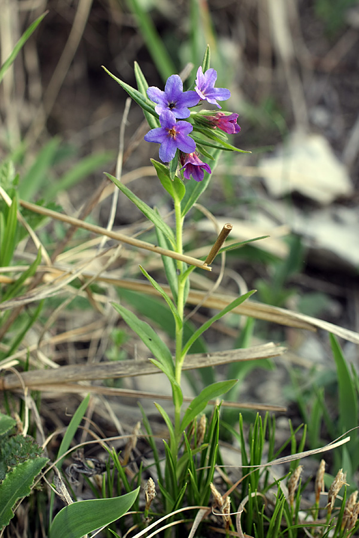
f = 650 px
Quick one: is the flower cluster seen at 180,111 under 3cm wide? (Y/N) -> N
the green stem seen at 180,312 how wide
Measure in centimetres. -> 0.3cm
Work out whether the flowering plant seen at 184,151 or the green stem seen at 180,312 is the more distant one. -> The green stem
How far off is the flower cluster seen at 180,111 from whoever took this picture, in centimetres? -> 26.1cm
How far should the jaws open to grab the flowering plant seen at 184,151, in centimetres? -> 5.7cm
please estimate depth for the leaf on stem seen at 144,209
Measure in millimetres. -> 282mm
